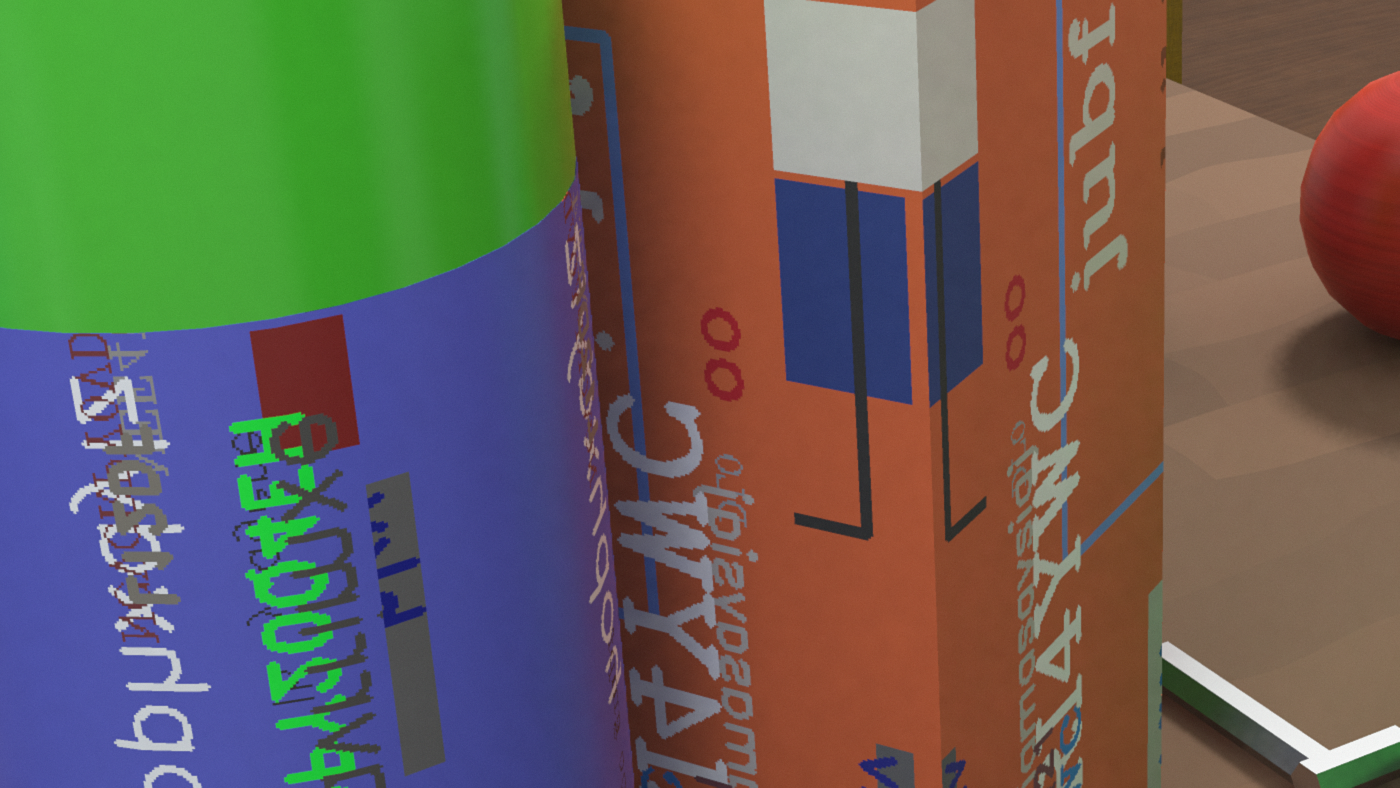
The actual distance between the surface at x=1379, y=66 and the hex key near x=1276, y=733 is close to 109.6 inches.
Relative to the camera, the hex key near x=1276, y=733 sits at a depth of 17.1 inches.
Seen from the camera, the surface at x=988, y=717 lies at a depth of 13.1 inches.
The surface at x=238, y=766 has a depth from the camera of 10.6 inches.
